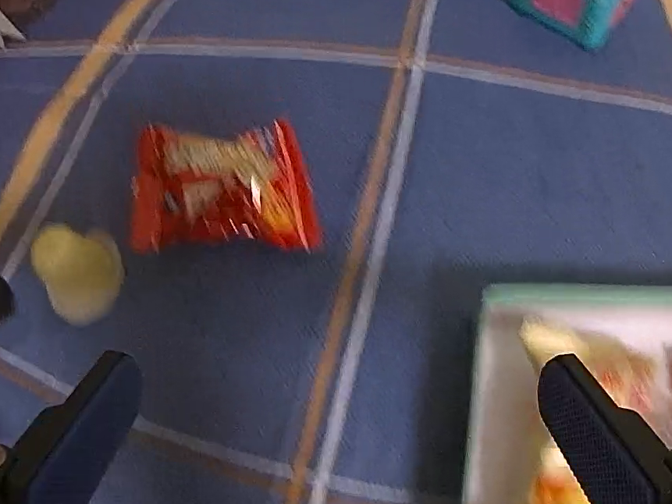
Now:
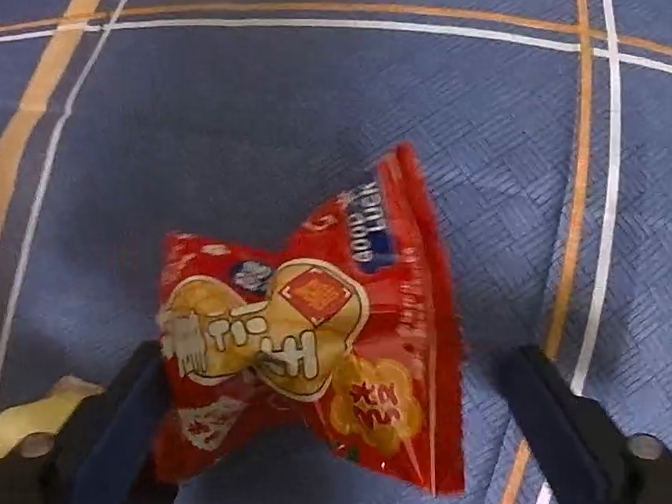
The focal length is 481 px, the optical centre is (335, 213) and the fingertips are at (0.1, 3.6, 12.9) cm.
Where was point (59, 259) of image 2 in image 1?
[82, 189]
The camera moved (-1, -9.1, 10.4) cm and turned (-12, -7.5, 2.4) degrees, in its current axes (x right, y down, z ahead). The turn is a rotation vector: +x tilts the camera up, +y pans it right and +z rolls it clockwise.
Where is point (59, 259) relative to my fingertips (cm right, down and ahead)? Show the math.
Match in image 1: (82, 189)
Lens distortion: too large to triangulate
Depth ≈ 15.6 cm
Right of the camera ≈ -10.2 cm
Down from the camera ≈ 1.7 cm
Offset = (right, down, depth) - fingertips = (-10.2, 1.7, 15.6) - (0.1, 3.6, 12.9) = (-10.3, -1.9, 2.7) cm
Between the fingers? no
